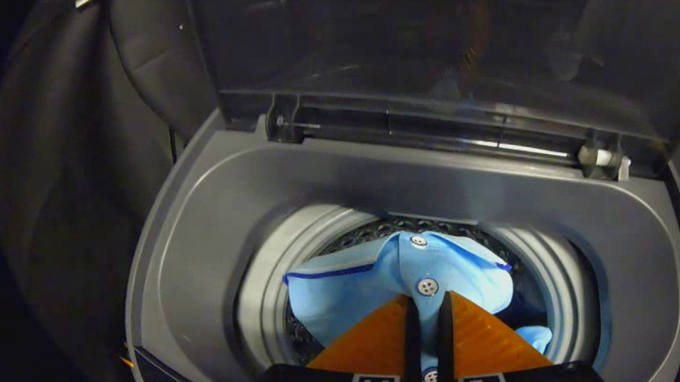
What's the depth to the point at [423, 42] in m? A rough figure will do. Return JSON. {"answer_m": 0.15}
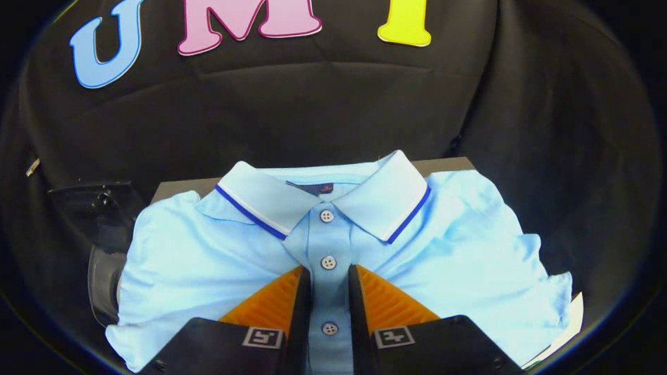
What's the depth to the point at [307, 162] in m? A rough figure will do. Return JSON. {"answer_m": 0.72}
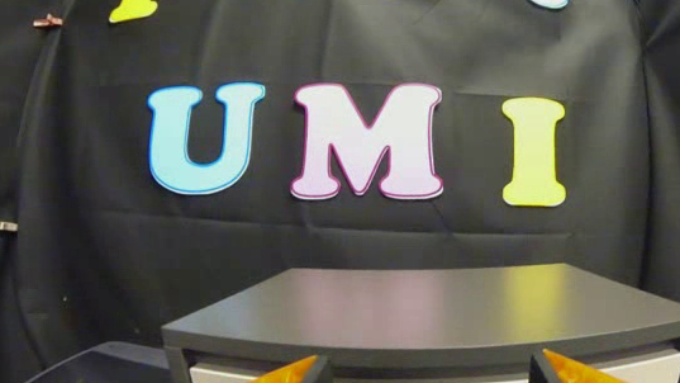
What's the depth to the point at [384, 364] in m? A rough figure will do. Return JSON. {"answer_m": 0.23}
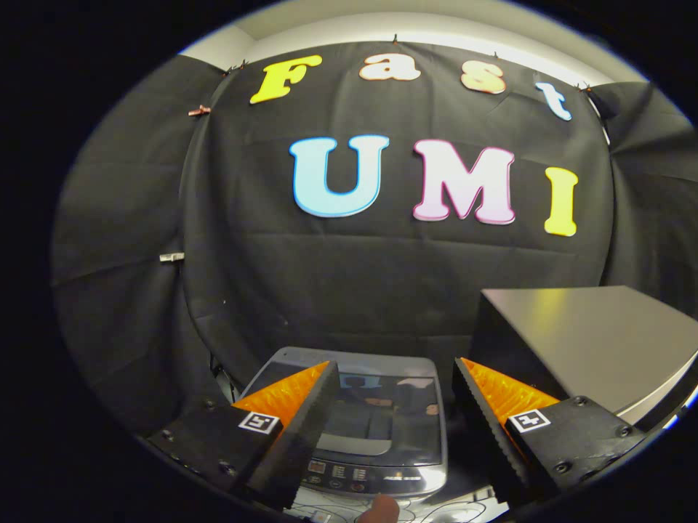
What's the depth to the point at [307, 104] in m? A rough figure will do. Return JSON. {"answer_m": 0.68}
